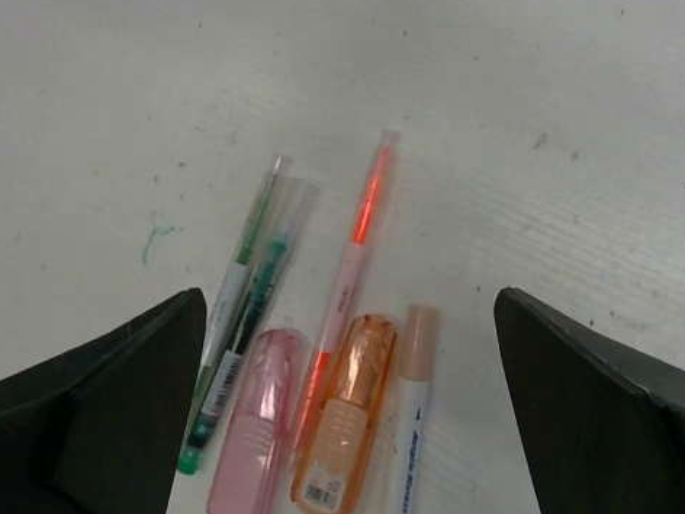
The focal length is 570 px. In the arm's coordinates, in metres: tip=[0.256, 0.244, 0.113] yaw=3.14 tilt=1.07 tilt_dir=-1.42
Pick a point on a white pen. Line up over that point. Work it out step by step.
White pen: at (418, 343)
Where the gripper would land: (413, 291)
Offset right in the picture ~ 0.003 m
Offset up in the picture ~ -0.022 m
Picture right, in the arm's axes = (cos(yaw), sin(yaw)) = (cos(3.14), sin(3.14)) = (-1.000, 0.002)
Picture up, in the arm's axes = (-sin(yaw), cos(yaw)) = (-0.002, -1.000)
Move = offset right * picture right + offset up * picture up = 0.003 * (-1.000, 0.002) + (-0.022) * (-0.002, -1.000) = (-0.003, 0.022) m
Goal = tip + move = (0.256, 0.244) + (-0.003, 0.022) = (0.253, 0.266) m
Distance to move = sqrt((-0.003)**2 + 0.022**2) = 0.022 m
Lined up before the move (within 0.02 m)? 0.022 >= 0.02, so no
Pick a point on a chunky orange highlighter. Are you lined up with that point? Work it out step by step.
Chunky orange highlighter: at (337, 442)
Where the gripper would land: (413, 291)
Offset right in the picture ~ -0.030 m
Offset up in the picture ~ -0.062 m
Picture right, in the arm's axes = (cos(yaw), sin(yaw)) = (cos(3.14), sin(3.14)) = (-1.000, 0.002)
Picture up, in the arm's axes = (-sin(yaw), cos(yaw)) = (-0.002, -1.000)
Move = offset right * picture right + offset up * picture up = -0.030 * (-1.000, 0.002) + (-0.062) * (-0.002, -1.000) = (0.030, 0.062) m
Goal = tip + move = (0.256, 0.244) + (0.030, 0.062) = (0.286, 0.306) m
Distance to move = sqrt(0.030**2 + 0.062**2) = 0.069 m
Lined up (within 0.02 m)? 0.069 >= 0.02, so no
